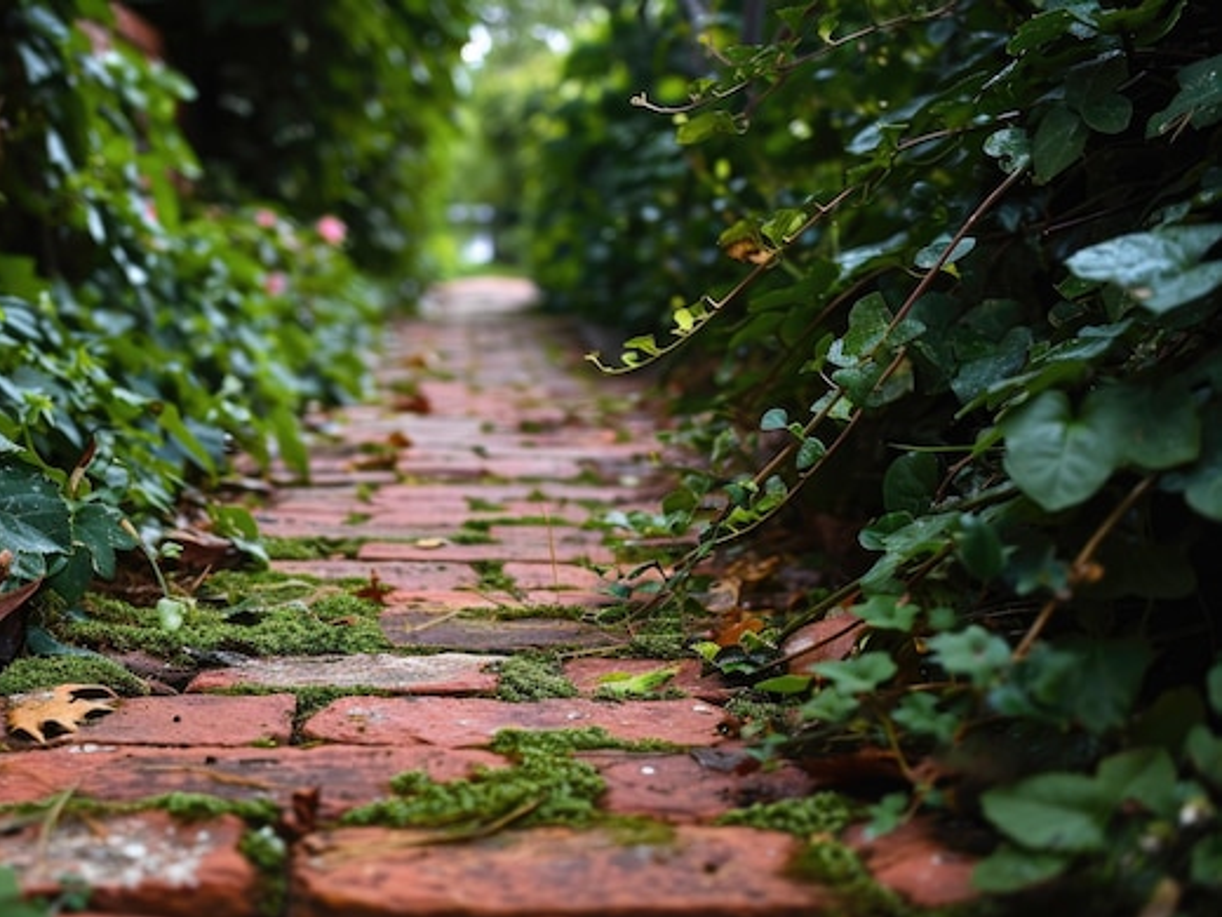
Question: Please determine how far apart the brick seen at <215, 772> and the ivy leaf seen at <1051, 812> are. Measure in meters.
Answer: Approximately 0.328 m.

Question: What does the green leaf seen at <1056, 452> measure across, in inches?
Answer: Approximately 1.6 in.

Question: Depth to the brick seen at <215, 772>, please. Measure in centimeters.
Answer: Approximately 81.3 cm.

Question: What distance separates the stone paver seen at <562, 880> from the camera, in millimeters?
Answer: Approximately 723 mm.

